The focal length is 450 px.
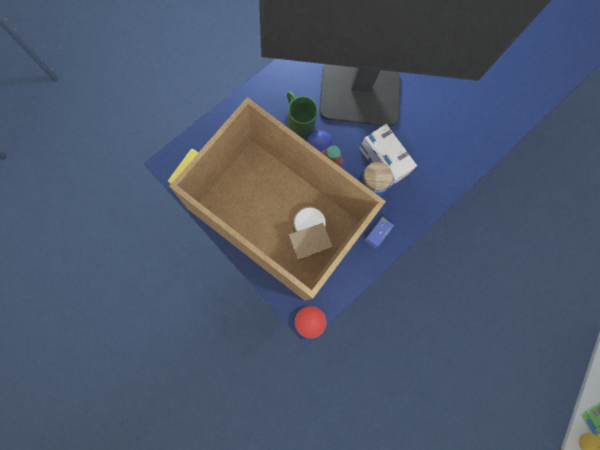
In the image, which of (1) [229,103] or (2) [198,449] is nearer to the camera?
(1) [229,103]

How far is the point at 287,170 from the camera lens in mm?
1189

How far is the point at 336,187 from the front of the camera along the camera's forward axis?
3.506 ft

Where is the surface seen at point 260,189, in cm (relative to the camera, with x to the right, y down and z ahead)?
(-10.4, -9.2, 117.4)

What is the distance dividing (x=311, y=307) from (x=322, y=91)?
0.585 m

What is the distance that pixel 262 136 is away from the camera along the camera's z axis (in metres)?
1.107

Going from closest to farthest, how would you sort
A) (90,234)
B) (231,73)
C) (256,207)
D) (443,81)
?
1. (256,207)
2. (443,81)
3. (90,234)
4. (231,73)

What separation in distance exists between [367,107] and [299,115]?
0.615 ft

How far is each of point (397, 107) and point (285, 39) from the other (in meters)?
0.385

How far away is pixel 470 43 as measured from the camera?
3.196 feet

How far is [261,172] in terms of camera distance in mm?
1183

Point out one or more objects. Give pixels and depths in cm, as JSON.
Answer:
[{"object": "monitor", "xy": [389, 45], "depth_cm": 100.4}, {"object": "box", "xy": [308, 241], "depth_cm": 108.6}, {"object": "mug", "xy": [302, 114], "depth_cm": 122.0}]

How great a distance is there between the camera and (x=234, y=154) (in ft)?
3.758

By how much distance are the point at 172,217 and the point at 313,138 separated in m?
0.849

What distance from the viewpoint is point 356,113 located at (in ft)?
4.016

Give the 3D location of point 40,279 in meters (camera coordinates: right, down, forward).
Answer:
(-0.982, 0.208, 1.697)

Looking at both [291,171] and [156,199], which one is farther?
[156,199]

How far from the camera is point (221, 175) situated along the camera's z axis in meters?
1.171
